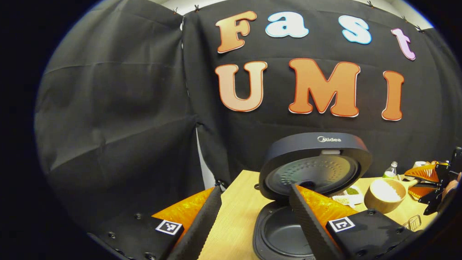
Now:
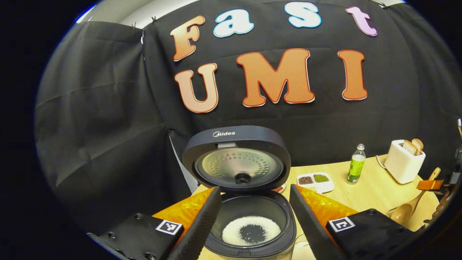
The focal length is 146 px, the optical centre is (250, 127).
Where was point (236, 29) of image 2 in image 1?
[290, 32]
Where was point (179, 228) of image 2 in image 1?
on the gripper
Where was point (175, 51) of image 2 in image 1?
[221, 42]
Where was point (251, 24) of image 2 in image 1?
[306, 30]
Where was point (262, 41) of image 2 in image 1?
[316, 49]
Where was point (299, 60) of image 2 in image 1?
[350, 74]
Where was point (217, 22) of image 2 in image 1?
[269, 20]
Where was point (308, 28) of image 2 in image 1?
[360, 44]
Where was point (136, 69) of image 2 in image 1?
[174, 54]
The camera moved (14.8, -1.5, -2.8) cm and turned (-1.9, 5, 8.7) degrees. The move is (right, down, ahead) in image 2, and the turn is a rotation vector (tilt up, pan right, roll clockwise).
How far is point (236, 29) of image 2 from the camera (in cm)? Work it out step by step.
In image 1: (290, 32)
Lens distortion: too large to triangulate
Depth ≈ 62.3 cm
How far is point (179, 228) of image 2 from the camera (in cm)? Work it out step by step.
In image 1: it moves with the camera, so can't triangulate
Depth ≈ 5.9 cm
